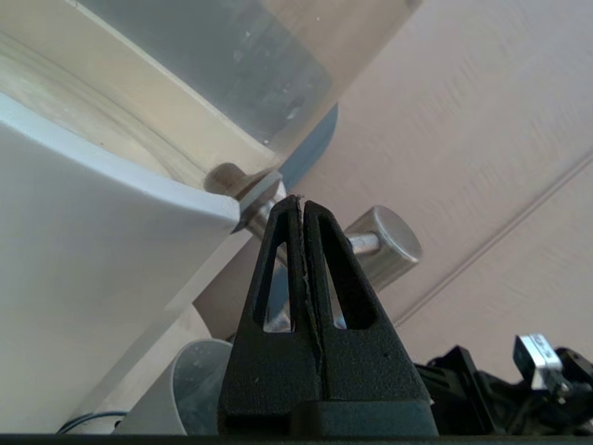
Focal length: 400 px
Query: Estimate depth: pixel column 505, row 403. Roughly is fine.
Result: The camera is 0.35 meters from pixel column 505, row 403.
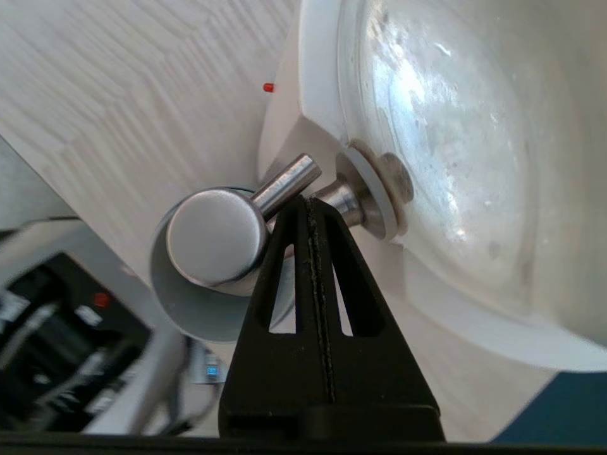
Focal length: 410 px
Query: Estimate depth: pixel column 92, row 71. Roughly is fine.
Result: The camera is 0.35 meters from pixel column 92, row 71.
